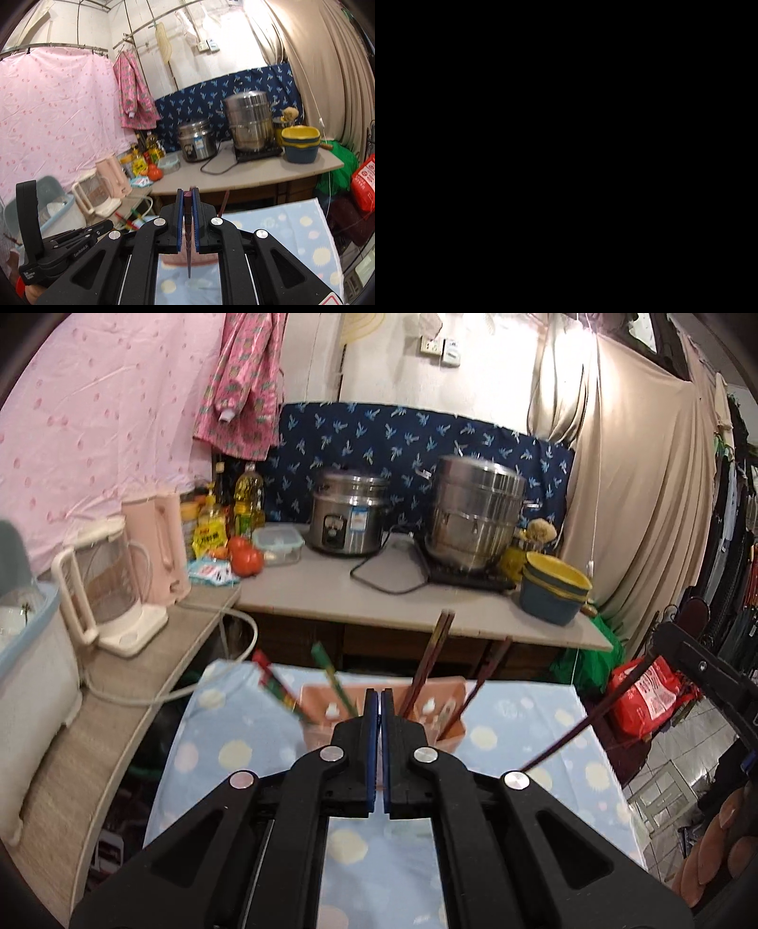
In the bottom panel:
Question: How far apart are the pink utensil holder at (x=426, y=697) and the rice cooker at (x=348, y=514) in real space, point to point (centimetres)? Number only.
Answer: 63.0

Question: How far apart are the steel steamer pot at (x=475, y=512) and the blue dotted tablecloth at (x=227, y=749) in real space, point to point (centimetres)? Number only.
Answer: 76.2

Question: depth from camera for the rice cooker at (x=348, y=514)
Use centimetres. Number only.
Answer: 80.4

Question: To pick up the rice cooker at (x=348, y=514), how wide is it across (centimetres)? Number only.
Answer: 23.0

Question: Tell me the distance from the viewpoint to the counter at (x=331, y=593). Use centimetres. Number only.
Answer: 70.3

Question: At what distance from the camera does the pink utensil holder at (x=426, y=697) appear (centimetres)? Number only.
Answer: 33.8

